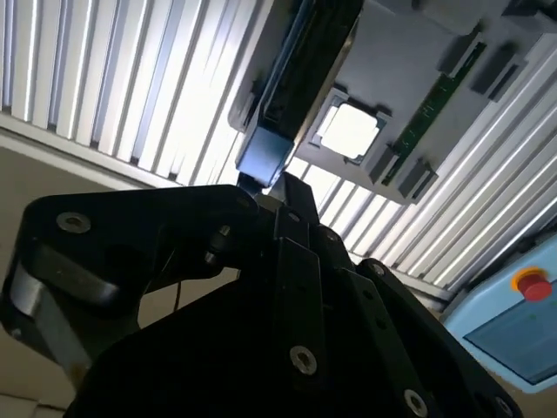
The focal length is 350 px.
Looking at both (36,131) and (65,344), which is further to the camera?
(36,131)

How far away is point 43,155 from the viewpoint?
1.115 feet

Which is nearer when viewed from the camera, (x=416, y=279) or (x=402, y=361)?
(x=402, y=361)

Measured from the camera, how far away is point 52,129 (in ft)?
1.08

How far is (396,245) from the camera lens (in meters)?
0.40

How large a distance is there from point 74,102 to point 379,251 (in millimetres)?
350

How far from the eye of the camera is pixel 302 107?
0.16 metres

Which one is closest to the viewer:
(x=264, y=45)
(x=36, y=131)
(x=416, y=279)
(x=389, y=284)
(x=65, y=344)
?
(x=65, y=344)

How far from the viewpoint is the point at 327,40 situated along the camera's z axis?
14.9 centimetres

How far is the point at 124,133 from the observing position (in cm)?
32.9

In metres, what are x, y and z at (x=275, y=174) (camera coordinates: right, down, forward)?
(-0.001, -0.017, 0.177)

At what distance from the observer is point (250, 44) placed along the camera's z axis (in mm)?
288

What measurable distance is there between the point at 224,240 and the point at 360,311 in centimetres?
4.4

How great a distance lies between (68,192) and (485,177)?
0.44 m

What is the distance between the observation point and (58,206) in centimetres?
7.6

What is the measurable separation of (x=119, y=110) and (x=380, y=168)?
24.8 cm

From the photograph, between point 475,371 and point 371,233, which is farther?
point 371,233

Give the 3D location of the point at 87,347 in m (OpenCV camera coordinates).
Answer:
(-0.035, 0.026, 0.062)

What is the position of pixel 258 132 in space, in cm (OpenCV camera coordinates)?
(-1.0, -3.6, 16.6)

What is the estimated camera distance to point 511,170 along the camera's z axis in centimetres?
34.7

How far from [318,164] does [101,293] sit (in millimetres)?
284

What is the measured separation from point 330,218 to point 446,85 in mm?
168

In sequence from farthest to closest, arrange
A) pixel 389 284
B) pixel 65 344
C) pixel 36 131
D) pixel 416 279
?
pixel 416 279, pixel 36 131, pixel 389 284, pixel 65 344
